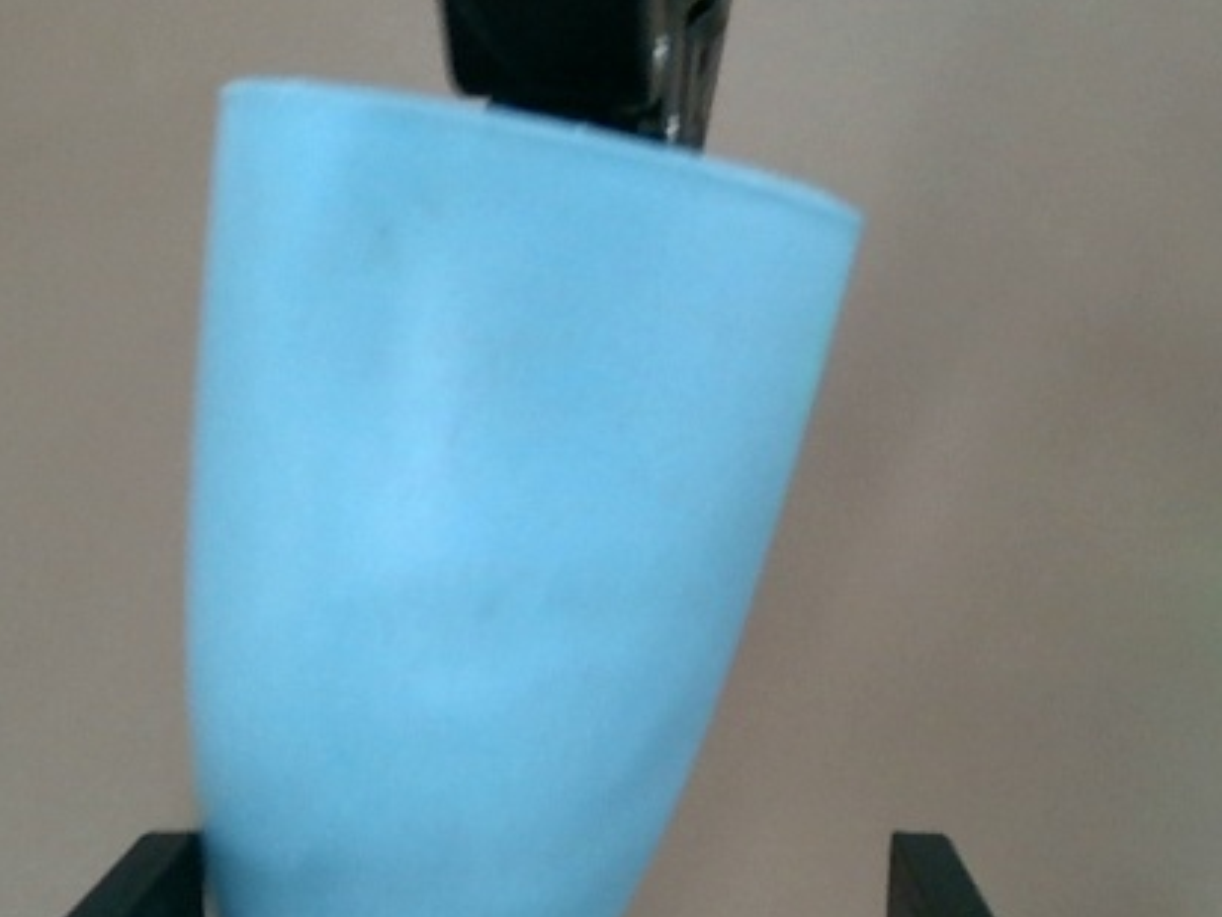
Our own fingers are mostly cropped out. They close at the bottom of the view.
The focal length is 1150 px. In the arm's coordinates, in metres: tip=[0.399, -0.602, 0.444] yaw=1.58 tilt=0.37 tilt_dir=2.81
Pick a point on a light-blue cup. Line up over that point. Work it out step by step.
Light-blue cup: at (514, 348)
Going straight down, the gripper lands at: (548, 901)
Offset right in the picture ~ -0.006 m
Offset up in the picture ~ 0.058 m
Picture right, in the arm's axes = (cos(yaw), sin(yaw)) = (cos(1.58), sin(1.58)) = (-0.009, 1.000)
Picture up, in the arm's axes = (-sin(yaw), cos(yaw)) = (-1.000, -0.009)
Move = offset right * picture right + offset up * picture up = -0.006 * (-0.009, 1.000) + 0.058 * (-1.000, -0.009) = (-0.058, -0.007) m
New position = tip + move = (0.399, -0.602) + (-0.058, -0.007) = (0.341, -0.609) m
Distance to move = sqrt((-0.058)**2 + (-0.007)**2) = 0.058 m
Already lined up (within 0.02 m)? 0.058 >= 0.02, so no
